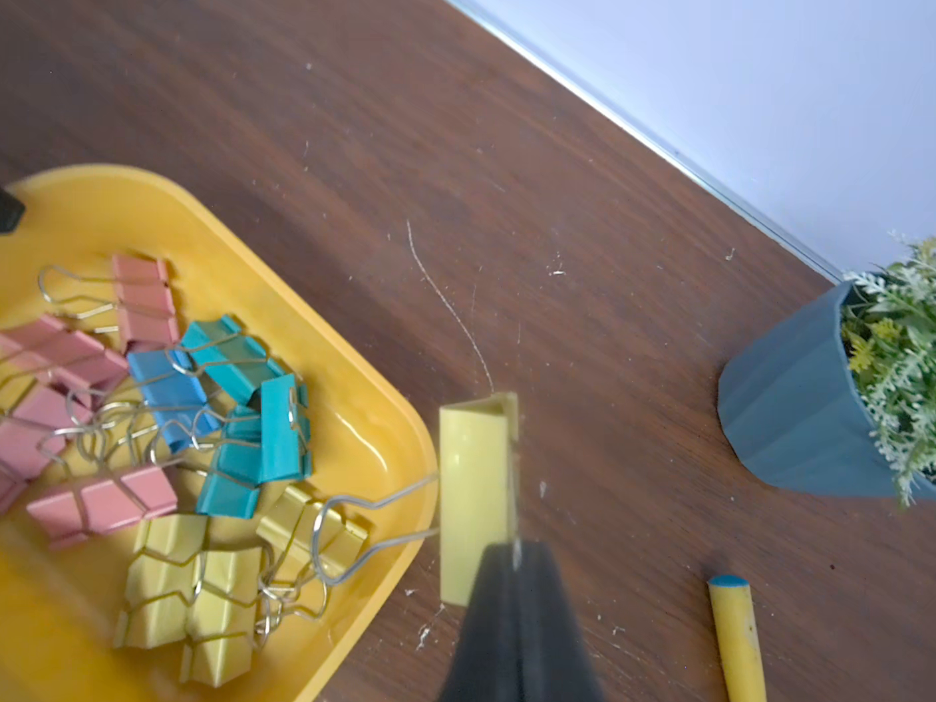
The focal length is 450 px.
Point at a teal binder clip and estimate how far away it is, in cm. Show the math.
Location: (230, 355)
Edges: (190, 324), (259, 385)
Apparent span = sqrt((259 - 190)^2 + (385 - 324)^2) = 92 px
Actual span: about 5.6 cm
Depth = focal length * actual span / apparent span = 450 * 5.6 / 92 = 27.4 cm
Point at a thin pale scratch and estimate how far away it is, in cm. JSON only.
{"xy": [407, 219], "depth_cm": 37.0}
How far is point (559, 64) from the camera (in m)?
0.454
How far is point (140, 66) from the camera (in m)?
0.346
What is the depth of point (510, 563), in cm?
8.3
